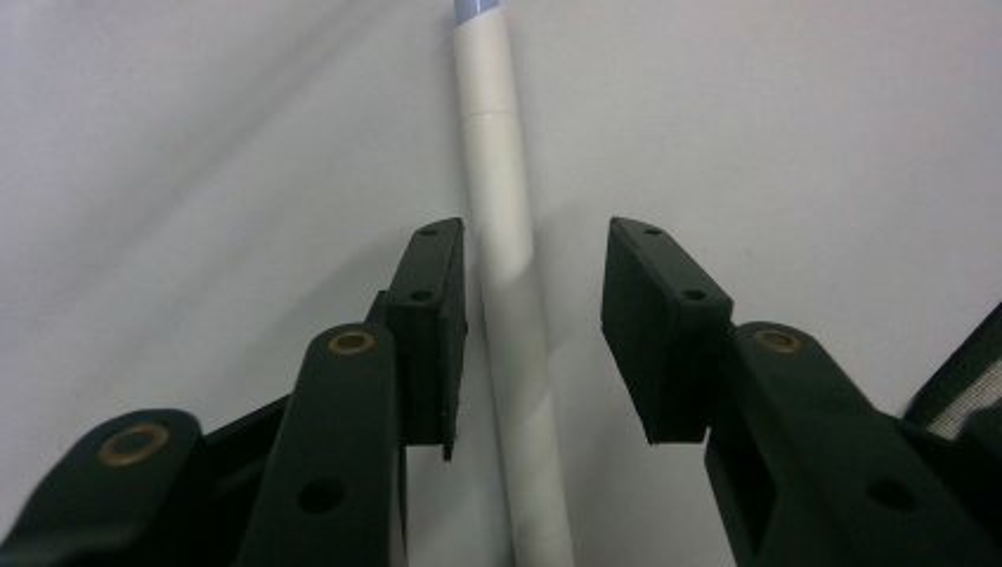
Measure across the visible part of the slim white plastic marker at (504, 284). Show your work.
Real size: about 1.3 cm
Edge pixels: (479, 287), (538, 280)
Size in the image = sqrt((538 - 479)^2 + (287 - 280)^2) = 59 px
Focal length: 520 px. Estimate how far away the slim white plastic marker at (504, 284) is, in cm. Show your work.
Depth = focal length * real size / size in the image = 520 * 1.3 / 59 = 11.5 cm
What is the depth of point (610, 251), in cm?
10.2
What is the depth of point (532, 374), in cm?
11.2
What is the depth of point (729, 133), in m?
0.130
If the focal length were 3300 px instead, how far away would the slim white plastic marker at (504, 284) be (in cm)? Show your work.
Depth = focal length * real size / size in the image = 3300 * 1.3 / 59 = 72.7 cm
